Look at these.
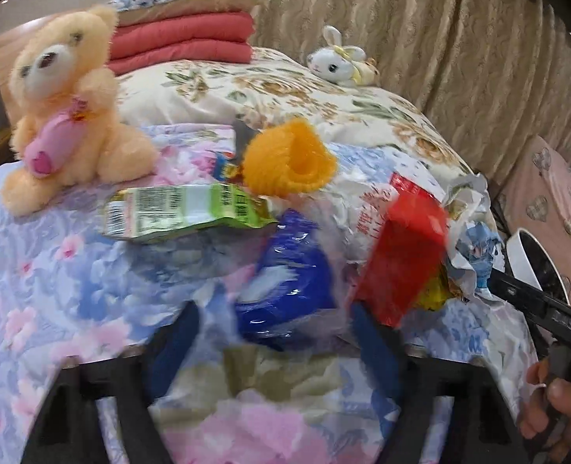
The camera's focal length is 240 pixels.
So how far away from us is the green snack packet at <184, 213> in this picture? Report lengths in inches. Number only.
5.6
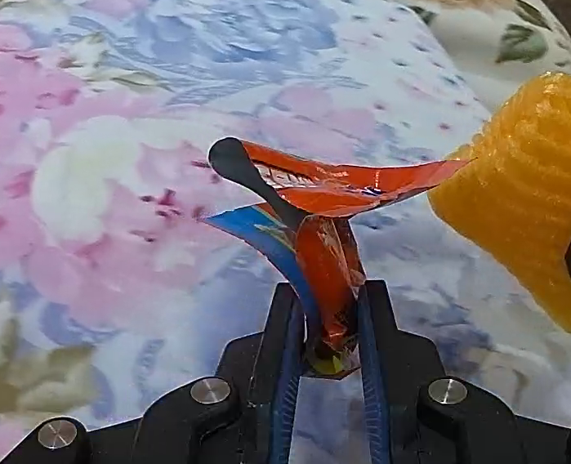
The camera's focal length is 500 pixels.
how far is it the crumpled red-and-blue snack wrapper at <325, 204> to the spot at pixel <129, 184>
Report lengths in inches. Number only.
5.6
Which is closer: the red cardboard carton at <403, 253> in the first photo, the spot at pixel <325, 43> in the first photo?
red cardboard carton at <403, 253> in the first photo
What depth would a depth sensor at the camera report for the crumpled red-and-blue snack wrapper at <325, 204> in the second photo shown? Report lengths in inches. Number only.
4.5
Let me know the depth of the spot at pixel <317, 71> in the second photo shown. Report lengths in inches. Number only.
12.5
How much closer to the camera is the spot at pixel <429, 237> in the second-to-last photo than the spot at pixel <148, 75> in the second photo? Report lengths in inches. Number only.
7.5
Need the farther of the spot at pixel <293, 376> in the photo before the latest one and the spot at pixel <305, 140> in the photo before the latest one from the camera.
spot at pixel <305, 140> in the photo before the latest one
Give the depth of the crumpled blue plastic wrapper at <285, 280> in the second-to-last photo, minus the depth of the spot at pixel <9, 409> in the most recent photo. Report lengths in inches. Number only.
-1.8
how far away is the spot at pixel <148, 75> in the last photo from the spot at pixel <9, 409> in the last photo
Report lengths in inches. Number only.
8.0
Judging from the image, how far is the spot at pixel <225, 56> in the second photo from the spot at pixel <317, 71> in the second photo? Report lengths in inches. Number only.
2.4
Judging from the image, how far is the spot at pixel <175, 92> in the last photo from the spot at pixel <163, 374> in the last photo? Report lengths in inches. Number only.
6.5
